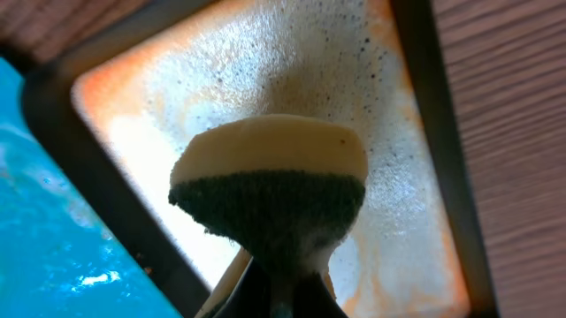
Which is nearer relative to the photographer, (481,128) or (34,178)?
(481,128)

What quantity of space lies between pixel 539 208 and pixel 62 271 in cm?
35.4

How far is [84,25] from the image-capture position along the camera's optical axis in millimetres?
157

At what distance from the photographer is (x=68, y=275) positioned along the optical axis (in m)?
0.24

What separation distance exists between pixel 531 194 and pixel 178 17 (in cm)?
22.9

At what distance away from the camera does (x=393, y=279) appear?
0.20 m

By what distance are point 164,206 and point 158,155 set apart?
3.7 cm

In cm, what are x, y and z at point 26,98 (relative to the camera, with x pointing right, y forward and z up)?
(-12.2, 13.7, 2.9)

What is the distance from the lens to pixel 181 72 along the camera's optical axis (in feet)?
0.50

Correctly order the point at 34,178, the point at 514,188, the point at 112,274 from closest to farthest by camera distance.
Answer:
the point at 514,188 → the point at 34,178 → the point at 112,274

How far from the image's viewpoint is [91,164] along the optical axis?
0.16 metres

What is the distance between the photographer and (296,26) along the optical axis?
0.14 m

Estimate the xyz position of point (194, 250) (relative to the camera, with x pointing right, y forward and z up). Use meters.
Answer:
(-0.061, 0.202, -0.066)

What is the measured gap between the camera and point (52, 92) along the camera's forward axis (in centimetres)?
14.7

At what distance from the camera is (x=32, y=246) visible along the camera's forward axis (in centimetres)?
22.6

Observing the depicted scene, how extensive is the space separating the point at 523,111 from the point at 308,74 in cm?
12.0
